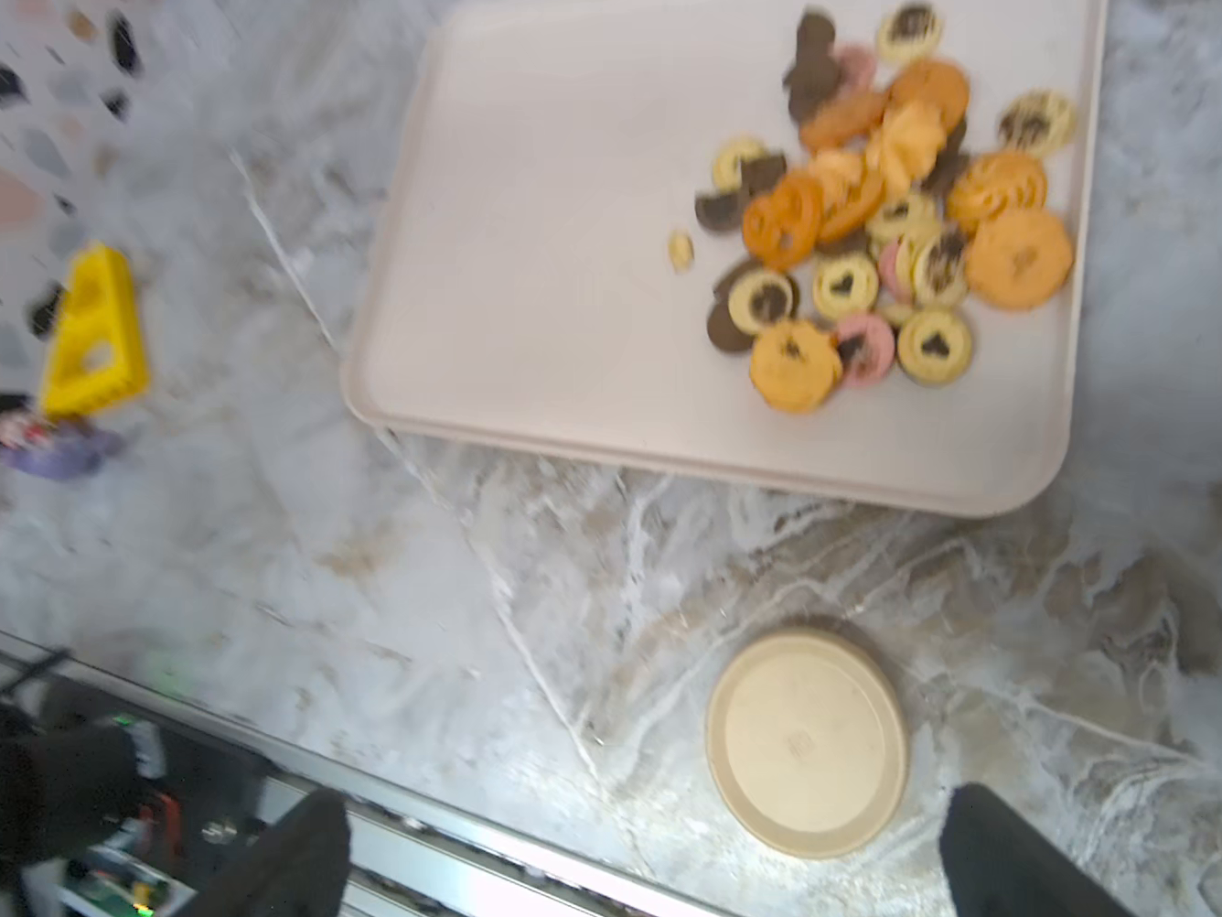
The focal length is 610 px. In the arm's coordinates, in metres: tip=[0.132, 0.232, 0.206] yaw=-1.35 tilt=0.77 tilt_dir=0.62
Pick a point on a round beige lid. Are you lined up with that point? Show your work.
Round beige lid: at (804, 734)
Spot straight below the gripper: (799, 702)
Offset right in the picture ≈ 0.001 m
Offset up in the picture ≈ -0.012 m
Picture right, in the arm's axes = (cos(yaw), sin(yaw)) = (cos(-1.35), sin(-1.35)) = (0.219, -0.976)
Picture up, in the arm's axes = (-sin(yaw), cos(yaw)) = (0.976, 0.219)
Move = offset right · picture right + offset up · picture up = 0.001 · (0.219, -0.976) + (-0.012) · (0.976, 0.219) = (-0.011, -0.004) m
Target = tip + move = (0.132, 0.232) + (-0.011, -0.004) = (0.121, 0.228) m
Length of the move = √((-0.011)² + (-0.004)²) = 0.012 m
Lined up (within 0.02 m)? 0.012 < 0.02, so yes
